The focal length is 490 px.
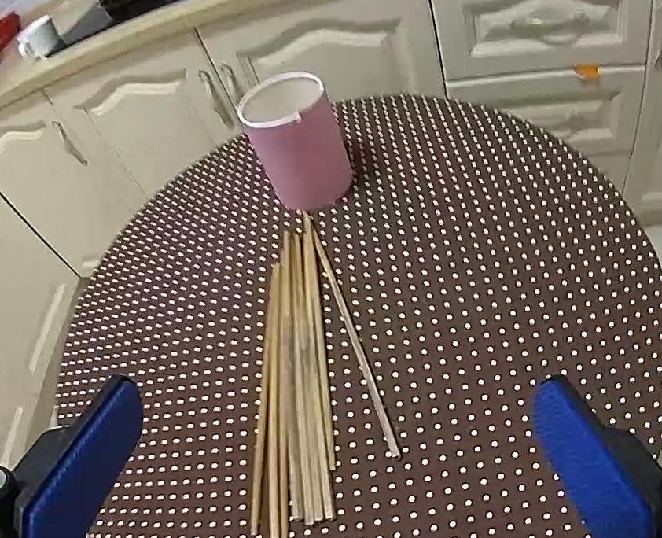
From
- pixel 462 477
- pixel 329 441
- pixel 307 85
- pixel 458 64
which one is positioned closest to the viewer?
pixel 462 477

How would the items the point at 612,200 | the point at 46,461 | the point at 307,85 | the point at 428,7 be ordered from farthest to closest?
the point at 428,7 → the point at 307,85 → the point at 612,200 → the point at 46,461

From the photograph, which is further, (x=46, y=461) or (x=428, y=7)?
(x=428, y=7)

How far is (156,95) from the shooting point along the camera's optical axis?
2.822 ft

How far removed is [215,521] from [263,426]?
0.08 meters

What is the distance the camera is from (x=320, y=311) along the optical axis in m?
0.39

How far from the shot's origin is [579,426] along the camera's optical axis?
0.09 meters

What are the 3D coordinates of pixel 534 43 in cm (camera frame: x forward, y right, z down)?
(71.1, 34.8, -38.2)

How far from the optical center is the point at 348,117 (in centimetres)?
53.8

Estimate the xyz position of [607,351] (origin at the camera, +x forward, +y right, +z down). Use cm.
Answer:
(30.0, 19.5, 6.1)

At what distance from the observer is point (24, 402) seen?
1.14 m

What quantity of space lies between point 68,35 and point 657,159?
135.2 centimetres

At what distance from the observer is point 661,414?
26.0 centimetres

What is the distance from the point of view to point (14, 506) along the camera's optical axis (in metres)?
0.07

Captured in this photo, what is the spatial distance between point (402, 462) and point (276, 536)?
0.10 metres

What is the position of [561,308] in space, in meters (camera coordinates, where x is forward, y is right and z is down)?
(0.332, 0.172, 0.031)

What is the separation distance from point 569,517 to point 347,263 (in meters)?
0.27

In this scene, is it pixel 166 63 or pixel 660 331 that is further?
pixel 166 63

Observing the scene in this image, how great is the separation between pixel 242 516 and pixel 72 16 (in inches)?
47.25

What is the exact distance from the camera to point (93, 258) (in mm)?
1346

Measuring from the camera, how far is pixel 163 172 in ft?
3.40

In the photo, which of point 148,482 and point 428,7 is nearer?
point 148,482

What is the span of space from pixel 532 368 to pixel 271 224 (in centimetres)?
27.6
